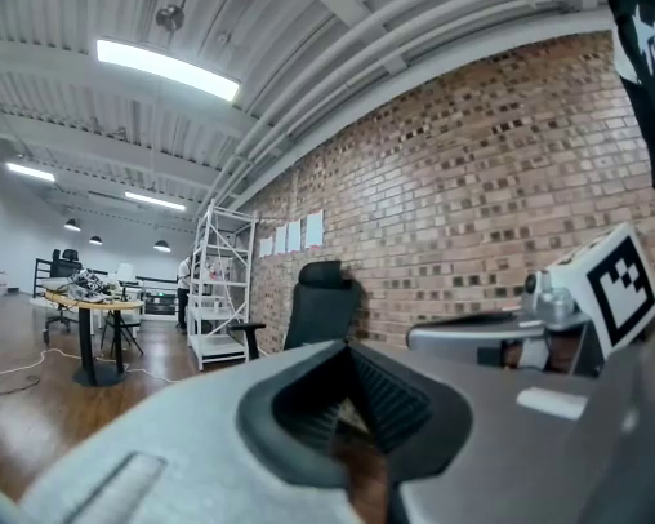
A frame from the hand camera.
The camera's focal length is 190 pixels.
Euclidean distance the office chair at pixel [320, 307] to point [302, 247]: 620 mm
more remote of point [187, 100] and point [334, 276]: point [187, 100]
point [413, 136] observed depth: 960 mm
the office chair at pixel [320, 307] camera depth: 1155 mm
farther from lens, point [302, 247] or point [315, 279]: point [302, 247]
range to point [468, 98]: 704 mm
